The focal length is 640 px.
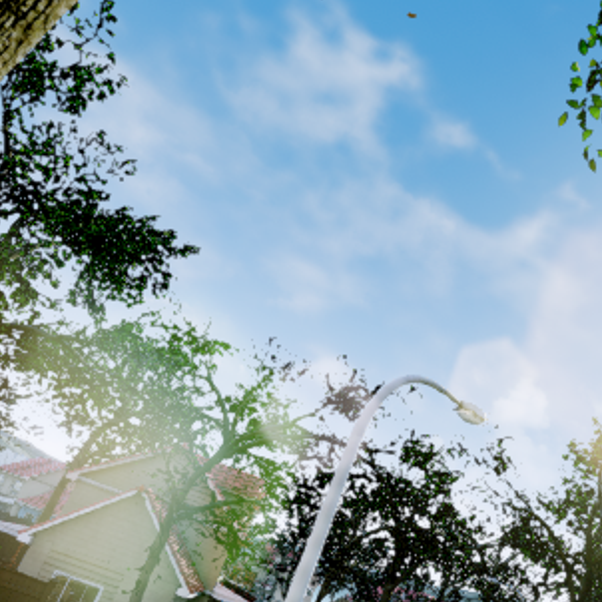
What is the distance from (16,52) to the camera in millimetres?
5341

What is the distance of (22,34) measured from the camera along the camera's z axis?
5.33 metres

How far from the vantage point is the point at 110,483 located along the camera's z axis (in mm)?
32585

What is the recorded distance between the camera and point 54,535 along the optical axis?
1058 inches

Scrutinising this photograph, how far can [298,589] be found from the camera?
7.51m

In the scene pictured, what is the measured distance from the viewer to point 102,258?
39.1 meters

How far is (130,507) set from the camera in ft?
89.8

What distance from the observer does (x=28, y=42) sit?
544cm

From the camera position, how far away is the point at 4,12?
5.18 meters
